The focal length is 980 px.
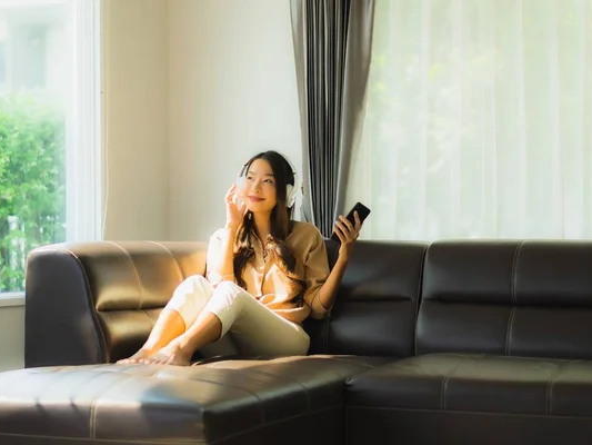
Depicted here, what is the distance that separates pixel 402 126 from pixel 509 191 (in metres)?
0.58

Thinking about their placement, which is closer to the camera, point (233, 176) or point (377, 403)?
point (377, 403)

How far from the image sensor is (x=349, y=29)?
14.6 ft

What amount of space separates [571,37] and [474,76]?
44 cm

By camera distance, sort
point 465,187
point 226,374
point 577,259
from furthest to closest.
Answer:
point 465,187 → point 577,259 → point 226,374

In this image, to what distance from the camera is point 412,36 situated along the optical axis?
4.40 meters

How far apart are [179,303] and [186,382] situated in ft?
2.57

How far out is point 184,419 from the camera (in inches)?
93.4

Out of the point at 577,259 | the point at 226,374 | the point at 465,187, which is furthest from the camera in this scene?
the point at 465,187

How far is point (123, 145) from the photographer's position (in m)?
4.66

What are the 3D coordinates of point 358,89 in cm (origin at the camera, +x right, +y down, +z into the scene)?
(28, -61, 446)

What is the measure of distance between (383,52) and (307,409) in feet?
7.01

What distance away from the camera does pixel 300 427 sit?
9.15 ft

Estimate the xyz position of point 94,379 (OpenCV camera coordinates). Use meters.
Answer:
(-0.54, 0.42, 2.64)

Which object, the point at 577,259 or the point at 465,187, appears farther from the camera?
the point at 465,187

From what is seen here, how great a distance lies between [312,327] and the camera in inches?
150

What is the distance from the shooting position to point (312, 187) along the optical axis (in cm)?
454

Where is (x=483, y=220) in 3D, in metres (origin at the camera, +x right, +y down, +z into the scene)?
(0.82, -0.01, 4.25)

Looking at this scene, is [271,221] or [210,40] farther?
[210,40]

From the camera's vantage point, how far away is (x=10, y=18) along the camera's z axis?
420cm

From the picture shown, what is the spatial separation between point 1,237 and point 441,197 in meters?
1.91

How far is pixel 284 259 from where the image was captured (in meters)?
3.71

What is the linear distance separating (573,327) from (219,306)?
1.24 m
